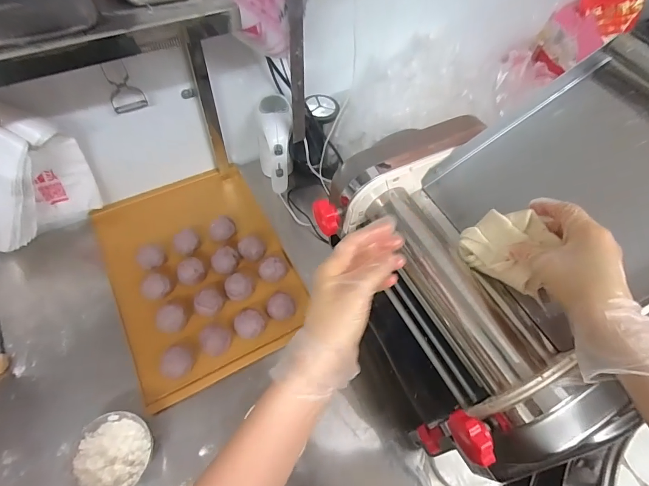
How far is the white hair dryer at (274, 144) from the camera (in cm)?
78.3
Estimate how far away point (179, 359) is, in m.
0.599
